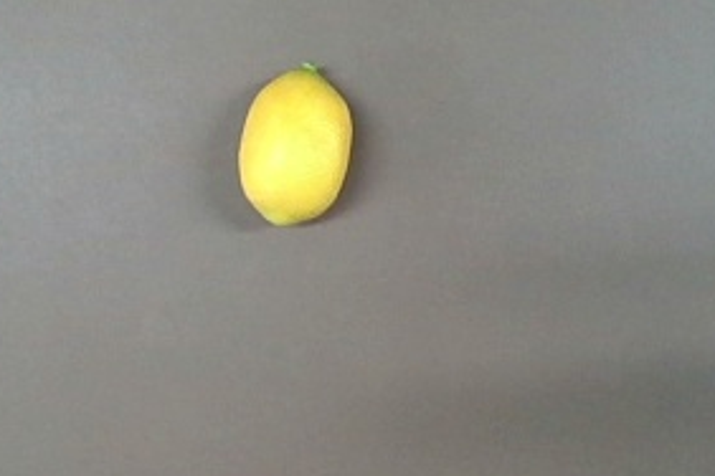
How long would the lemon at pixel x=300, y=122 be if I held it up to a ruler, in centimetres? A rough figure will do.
It's about 9 centimetres long.

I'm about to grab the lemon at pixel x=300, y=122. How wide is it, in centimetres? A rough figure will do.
The lemon at pixel x=300, y=122: about 6 centimetres.

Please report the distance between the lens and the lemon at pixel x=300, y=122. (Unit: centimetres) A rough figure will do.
Roughly 54 centimetres from the viewpoint.

